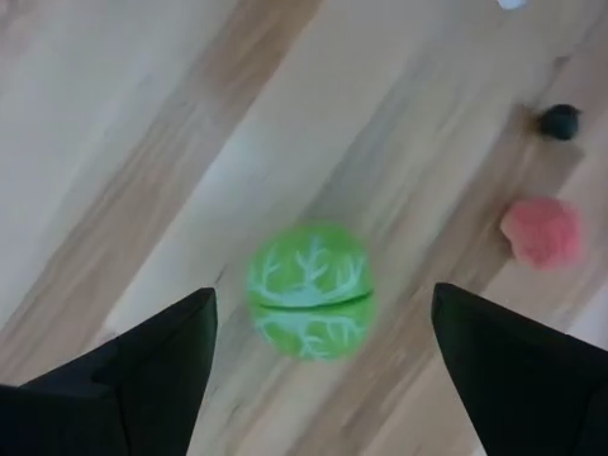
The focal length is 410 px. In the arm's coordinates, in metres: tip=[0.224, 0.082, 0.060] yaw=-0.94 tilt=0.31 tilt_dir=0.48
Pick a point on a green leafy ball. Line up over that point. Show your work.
Green leafy ball: at (309, 308)
Spot straight below the gripper: (309, 282)
Gap right in the image: about 0.000 m
Gap up in the image: about -0.009 m
Image right, in the arm's axes = (cos(yaw), sin(yaw)) = (cos(-0.94), sin(-0.94)) = (0.590, -0.808)
Image up, in the arm's axes = (-sin(yaw), cos(yaw)) = (0.808, 0.590)
Move = gap right * image right + gap up * image up = 0.000 * (0.590, -0.808) + (-0.009) * (0.808, 0.590) = (-0.007, -0.005) m
Goal = tip + move = (0.224, 0.082) + (-0.007, -0.005) = (0.217, 0.077) m
Distance to move = sqrt((-0.007)^2 + (-0.005)^2) = 0.009 m
Lined up before moving (within 0.02 m)? 0.009 < 0.02, so yes
